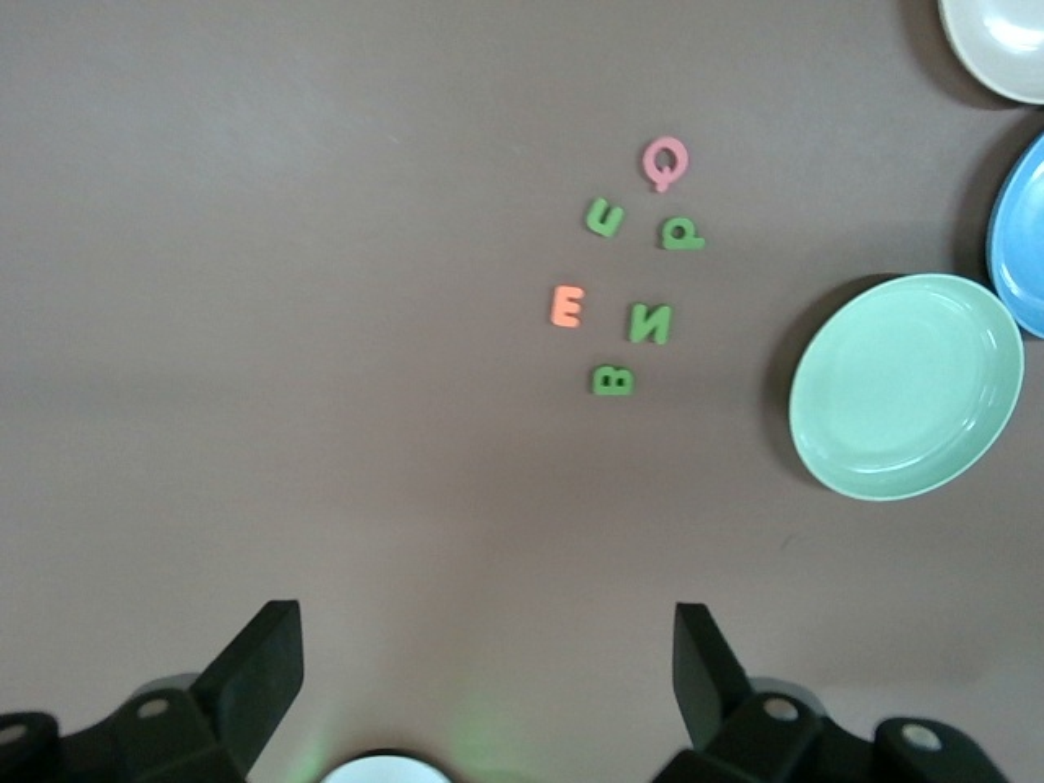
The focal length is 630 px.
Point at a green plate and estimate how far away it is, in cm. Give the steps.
Location: (907, 382)
Endpoints: (816, 477), (996, 297)
Size in pixels = sqrt((996 - 816)**2 + (477 - 297)**2) = 255 px
True size ~ 19.9 cm
Depth = focal length * true size / size in pixels = 630 * 19.9 / 255 = 49.2 cm
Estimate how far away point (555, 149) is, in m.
0.47
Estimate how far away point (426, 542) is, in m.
0.57
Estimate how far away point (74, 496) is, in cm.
54.0
